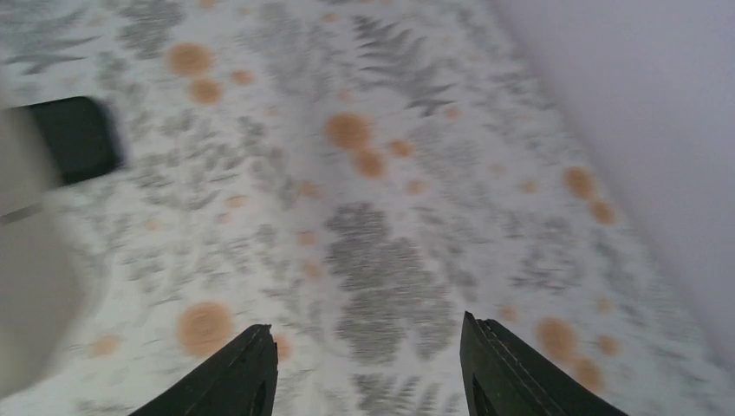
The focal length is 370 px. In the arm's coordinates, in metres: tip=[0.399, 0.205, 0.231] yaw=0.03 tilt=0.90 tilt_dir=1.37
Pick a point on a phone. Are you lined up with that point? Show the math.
Phone: pixel (72, 119)
Spot straight below the gripper: (302, 366)
Gap right in the picture: about -0.207 m
Gap up in the picture: about 0.187 m
Picture right, in the arm's axes = (cos(yaw), sin(yaw)) = (cos(0.03), sin(0.03)) = (1.000, 0.030)
Picture up, in the arm's axes = (-sin(yaw), cos(yaw)) = (-0.030, 1.000)
Move = gap right * picture right + gap up * picture up = -0.207 * (1.000, 0.030) + 0.187 * (-0.030, 1.000) = (-0.213, 0.181) m
New position = tip + move = (0.399, 0.205) + (-0.213, 0.181) = (0.186, 0.386) m
Distance to move = sqrt((-0.213)^2 + 0.181^2) = 0.280 m
Lined up (within 0.02 m)? 0.280 >= 0.02, so no
